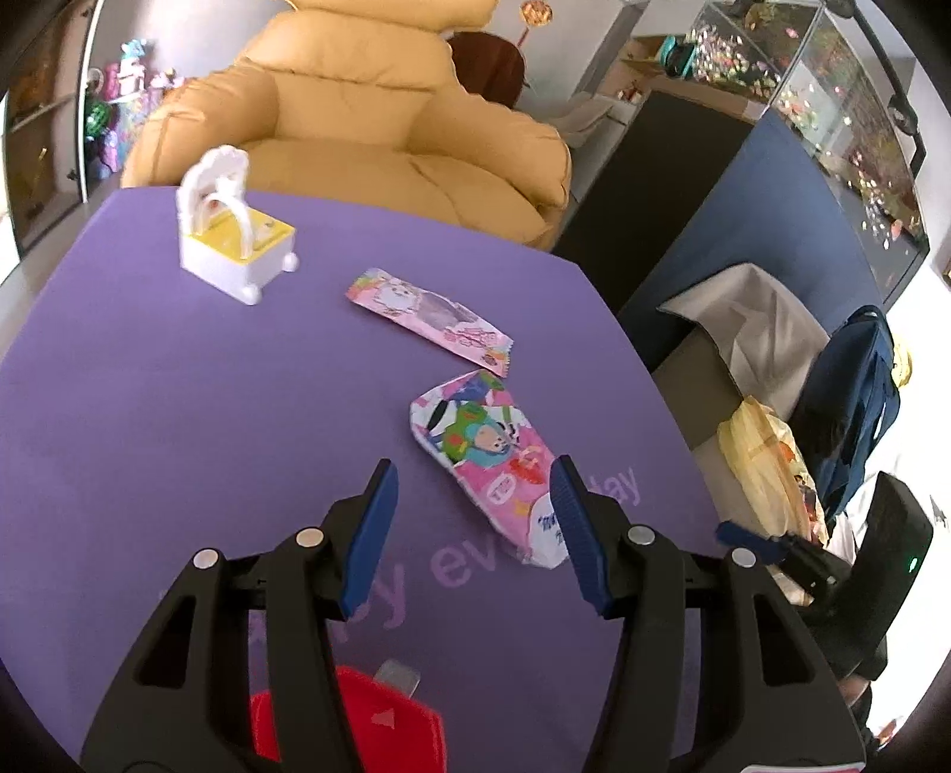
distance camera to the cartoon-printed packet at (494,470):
17cm
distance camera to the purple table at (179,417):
13cm
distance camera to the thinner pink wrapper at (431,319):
23cm
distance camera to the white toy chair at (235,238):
18cm
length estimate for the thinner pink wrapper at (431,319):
12cm
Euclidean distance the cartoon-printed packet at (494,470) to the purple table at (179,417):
16cm
